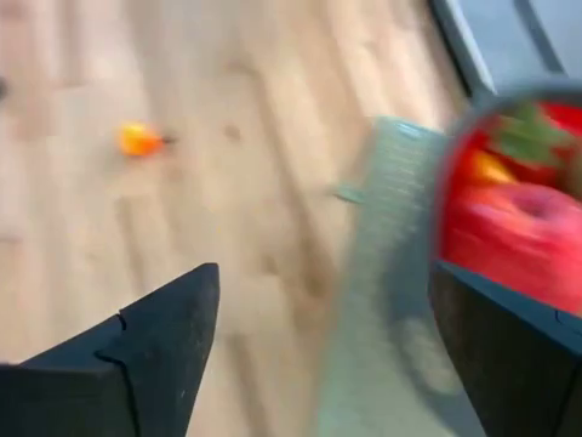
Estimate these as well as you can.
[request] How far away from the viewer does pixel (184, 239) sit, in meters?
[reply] 0.382 m.
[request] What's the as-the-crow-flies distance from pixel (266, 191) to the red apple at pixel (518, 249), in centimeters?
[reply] 27.3 cm.
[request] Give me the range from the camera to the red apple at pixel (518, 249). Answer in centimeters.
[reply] 16.2 cm.
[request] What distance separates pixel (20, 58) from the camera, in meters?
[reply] 0.405 m.
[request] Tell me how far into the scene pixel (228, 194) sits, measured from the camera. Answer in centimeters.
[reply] 39.8 cm.
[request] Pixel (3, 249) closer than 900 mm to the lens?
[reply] Yes.
